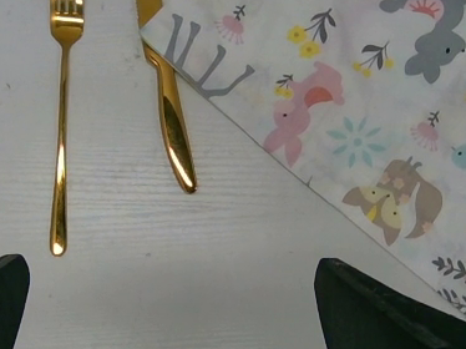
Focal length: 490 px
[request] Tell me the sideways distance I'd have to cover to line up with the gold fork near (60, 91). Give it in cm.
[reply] left by 8.7 cm
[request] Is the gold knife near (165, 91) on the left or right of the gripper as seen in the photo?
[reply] left
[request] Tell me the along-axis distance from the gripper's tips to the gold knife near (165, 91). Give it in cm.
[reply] 20.4 cm
